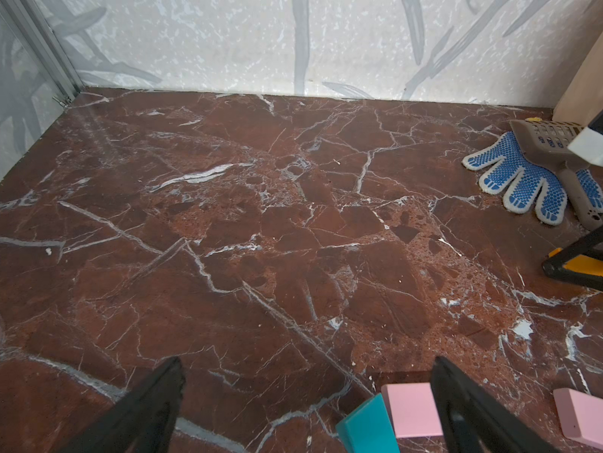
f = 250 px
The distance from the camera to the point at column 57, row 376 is 19.4 cm.
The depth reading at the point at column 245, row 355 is 20.6 cm.
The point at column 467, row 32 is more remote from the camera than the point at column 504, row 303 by 16.6 cm.
